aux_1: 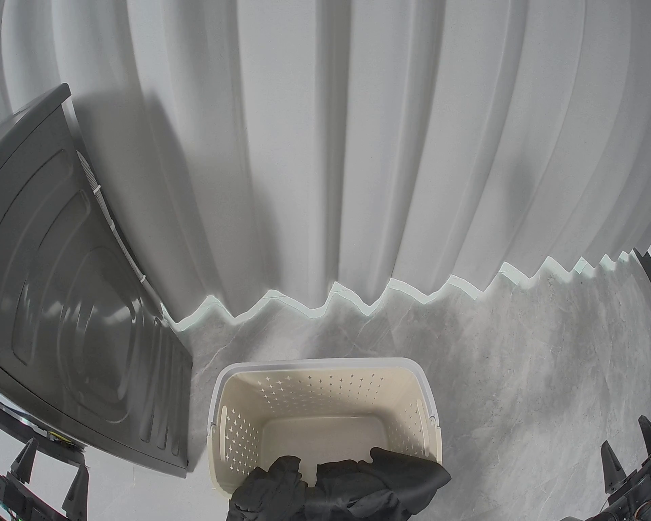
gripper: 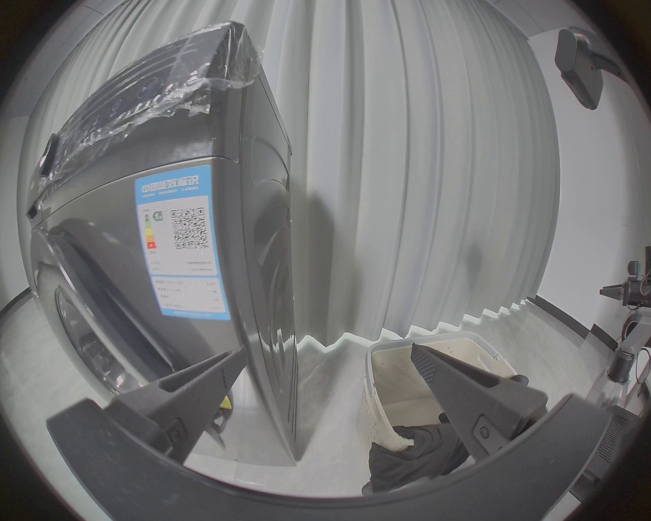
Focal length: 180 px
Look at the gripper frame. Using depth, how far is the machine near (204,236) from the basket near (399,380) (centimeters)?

That's roughly 63.5 cm.

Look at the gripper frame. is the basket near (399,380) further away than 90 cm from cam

Nope.

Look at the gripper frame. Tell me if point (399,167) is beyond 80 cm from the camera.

Nope.

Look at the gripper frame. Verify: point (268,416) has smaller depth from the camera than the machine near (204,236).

Nope.

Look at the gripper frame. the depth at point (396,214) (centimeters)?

It's 63.9 cm away.

